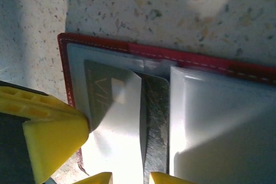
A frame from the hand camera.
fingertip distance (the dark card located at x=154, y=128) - 0.026 m.
